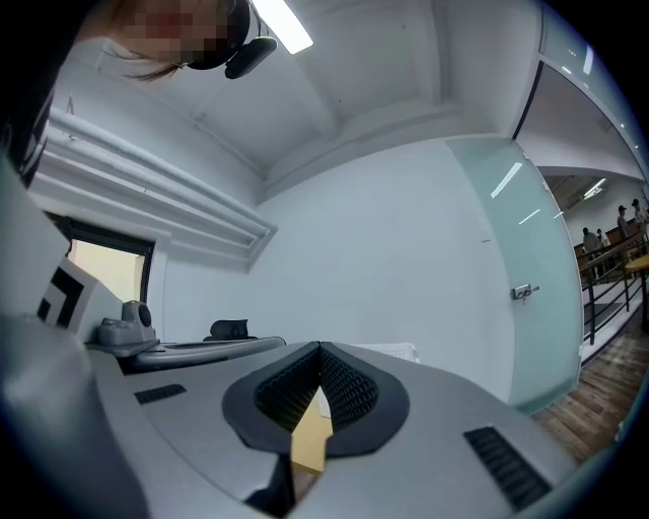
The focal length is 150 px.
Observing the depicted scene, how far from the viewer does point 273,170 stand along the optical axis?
6.578ft

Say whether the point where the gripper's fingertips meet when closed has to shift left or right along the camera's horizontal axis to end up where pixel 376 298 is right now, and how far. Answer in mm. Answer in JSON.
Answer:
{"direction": "right", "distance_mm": 407}

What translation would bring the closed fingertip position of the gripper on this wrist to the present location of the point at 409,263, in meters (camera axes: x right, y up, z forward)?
(0.639, 0.064, 0.935)

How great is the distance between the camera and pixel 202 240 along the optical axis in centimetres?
125.9

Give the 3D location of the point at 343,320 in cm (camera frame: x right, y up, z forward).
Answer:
(15.9, -44.5, 116.6)

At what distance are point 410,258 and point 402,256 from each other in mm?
62

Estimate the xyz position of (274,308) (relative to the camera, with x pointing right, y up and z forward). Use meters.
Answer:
(-0.481, -0.437, 1.448)

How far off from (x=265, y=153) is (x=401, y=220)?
199.4cm

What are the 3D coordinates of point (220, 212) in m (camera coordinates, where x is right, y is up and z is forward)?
(-0.889, 0.454, 1.153)

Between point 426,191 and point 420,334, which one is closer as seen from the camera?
point 420,334

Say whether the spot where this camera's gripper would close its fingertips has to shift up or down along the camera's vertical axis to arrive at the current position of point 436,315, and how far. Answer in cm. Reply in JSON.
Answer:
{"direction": "down", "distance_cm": 30.6}

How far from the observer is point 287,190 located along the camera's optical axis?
1661 mm

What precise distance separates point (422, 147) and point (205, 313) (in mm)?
2569

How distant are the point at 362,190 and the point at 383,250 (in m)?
0.60

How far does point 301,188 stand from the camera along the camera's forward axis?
157.5 centimetres

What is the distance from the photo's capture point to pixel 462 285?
0.85 meters

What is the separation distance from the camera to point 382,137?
1462 mm

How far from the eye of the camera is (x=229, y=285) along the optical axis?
1.46 metres

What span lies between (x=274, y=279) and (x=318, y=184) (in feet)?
3.52

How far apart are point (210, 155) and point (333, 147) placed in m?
1.47

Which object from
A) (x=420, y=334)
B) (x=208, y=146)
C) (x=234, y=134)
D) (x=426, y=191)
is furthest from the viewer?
(x=234, y=134)

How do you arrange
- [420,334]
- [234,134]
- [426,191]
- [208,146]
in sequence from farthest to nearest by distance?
[234,134]
[208,146]
[426,191]
[420,334]

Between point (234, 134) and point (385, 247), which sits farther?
point (234, 134)

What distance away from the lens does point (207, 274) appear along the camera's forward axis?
126.5 centimetres

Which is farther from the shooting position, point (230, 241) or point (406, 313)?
point (230, 241)

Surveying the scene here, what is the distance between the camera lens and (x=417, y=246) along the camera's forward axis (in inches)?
40.65

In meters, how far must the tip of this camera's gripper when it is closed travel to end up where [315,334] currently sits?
1.25
